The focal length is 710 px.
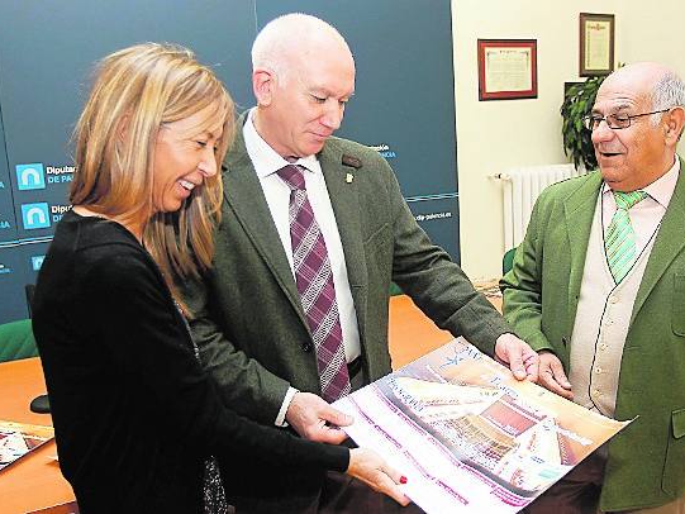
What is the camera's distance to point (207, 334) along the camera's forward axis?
4.53ft

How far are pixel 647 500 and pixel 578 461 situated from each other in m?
0.60

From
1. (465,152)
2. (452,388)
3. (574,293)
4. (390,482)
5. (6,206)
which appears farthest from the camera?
(465,152)

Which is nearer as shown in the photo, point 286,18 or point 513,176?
point 286,18

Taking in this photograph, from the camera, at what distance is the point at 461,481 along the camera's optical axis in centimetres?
115

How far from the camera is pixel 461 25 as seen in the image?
15.9 ft

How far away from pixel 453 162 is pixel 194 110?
12.6 ft

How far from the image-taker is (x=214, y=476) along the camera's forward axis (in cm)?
126

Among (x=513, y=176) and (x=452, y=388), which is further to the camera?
(x=513, y=176)

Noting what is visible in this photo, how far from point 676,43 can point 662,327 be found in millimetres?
4303

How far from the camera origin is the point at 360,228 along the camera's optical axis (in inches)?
60.6

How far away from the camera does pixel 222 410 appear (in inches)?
44.7

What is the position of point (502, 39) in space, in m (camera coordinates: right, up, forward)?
(1.13, 1.54, 5.01)

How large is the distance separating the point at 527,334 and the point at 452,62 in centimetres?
330

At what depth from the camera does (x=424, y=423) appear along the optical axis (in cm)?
130

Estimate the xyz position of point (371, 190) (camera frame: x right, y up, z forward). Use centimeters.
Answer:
(7, 15, 159)

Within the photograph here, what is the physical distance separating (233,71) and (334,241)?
2733 mm

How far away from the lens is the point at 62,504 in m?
1.58

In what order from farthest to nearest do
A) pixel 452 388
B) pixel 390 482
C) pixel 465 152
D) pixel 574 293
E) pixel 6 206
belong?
1. pixel 465 152
2. pixel 6 206
3. pixel 574 293
4. pixel 452 388
5. pixel 390 482

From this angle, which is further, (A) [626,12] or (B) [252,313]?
(A) [626,12]

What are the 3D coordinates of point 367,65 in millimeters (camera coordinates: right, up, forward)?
(158, 1188, 4415)

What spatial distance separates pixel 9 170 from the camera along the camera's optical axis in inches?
143

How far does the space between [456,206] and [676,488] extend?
3.32 metres
